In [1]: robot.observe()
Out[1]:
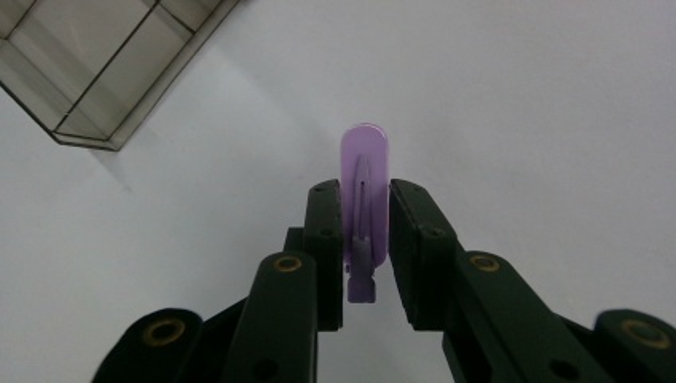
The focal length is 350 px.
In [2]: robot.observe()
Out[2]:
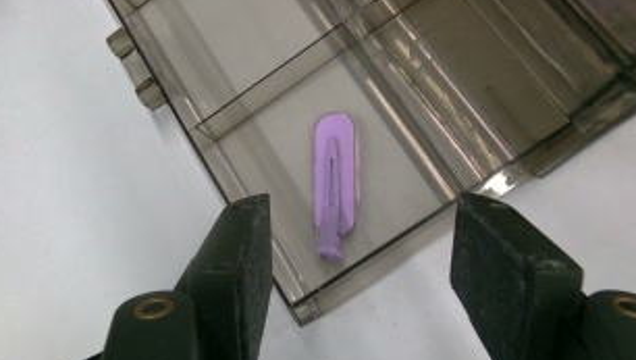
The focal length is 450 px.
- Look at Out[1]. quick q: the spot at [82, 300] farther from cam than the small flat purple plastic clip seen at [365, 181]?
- yes
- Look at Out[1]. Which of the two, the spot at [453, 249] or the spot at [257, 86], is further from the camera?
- the spot at [257, 86]
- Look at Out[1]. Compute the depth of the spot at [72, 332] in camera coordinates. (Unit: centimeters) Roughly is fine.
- 16 centimetres
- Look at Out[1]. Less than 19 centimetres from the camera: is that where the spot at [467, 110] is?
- yes
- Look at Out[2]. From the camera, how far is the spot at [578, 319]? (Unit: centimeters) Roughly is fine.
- 7 centimetres
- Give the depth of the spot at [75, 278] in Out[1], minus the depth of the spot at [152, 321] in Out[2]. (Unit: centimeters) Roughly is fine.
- 10 centimetres
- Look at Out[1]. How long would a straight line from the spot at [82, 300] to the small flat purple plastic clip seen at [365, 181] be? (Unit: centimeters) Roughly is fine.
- 16 centimetres
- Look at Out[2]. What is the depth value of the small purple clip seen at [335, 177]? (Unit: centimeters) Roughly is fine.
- 16 centimetres
